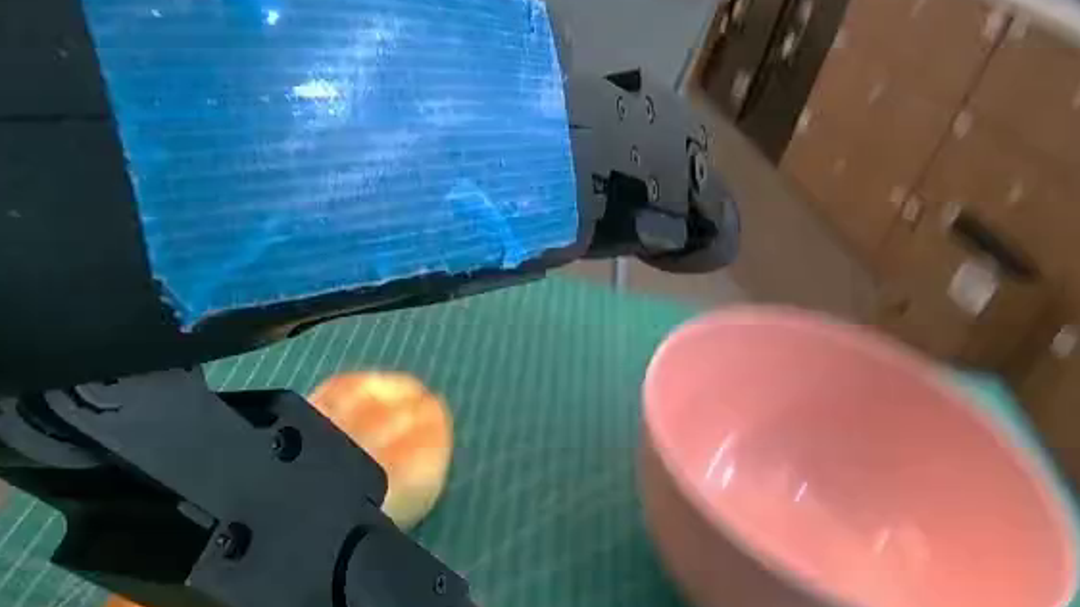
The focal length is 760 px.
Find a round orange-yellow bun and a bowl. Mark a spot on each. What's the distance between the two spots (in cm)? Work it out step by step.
Round orange-yellow bun: at (389, 413), depth ≈ 32.6 cm
Bowl: at (846, 519), depth ≈ 38.7 cm
Offset in the image plane ≈ 22.6 cm
Depth offset = 38.7 - 32.6 = 6.1 cm
Straight-line distance = √(offset in the image plane² + depth offset²) = √(22.6² + 6.1²) = 23.4 cm
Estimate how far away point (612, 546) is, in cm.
36.1
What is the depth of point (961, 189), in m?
1.98
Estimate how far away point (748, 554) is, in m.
0.26
